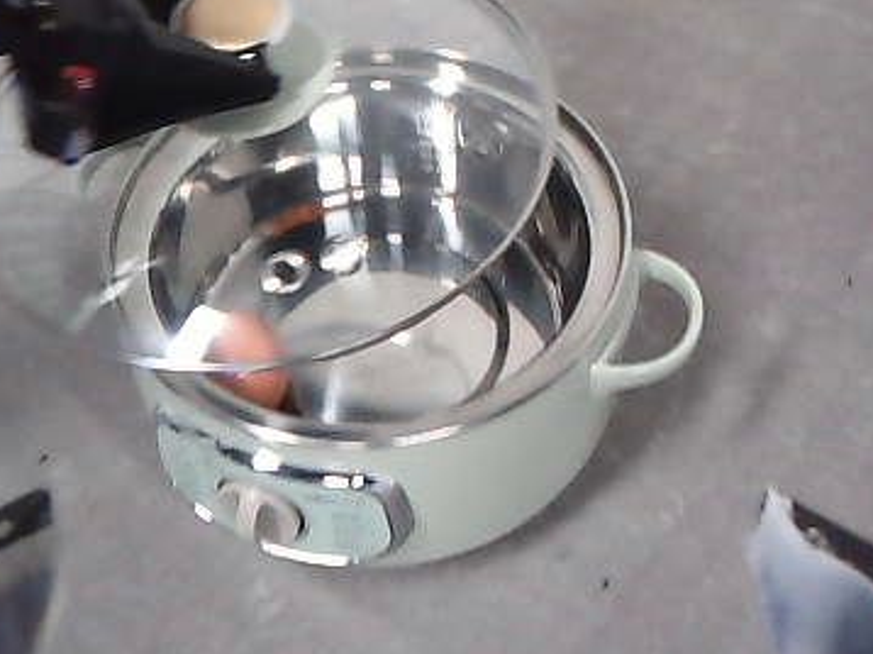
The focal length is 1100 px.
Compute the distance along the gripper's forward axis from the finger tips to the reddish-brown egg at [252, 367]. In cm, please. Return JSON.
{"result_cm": 31.8}
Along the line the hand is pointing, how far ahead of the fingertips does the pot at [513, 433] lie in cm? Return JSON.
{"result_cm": 28.8}
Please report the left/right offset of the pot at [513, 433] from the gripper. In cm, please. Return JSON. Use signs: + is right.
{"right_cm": 4.4}
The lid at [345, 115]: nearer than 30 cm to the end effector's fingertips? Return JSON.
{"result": false}
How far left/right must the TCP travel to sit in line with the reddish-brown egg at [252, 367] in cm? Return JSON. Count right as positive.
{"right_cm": -6.7}
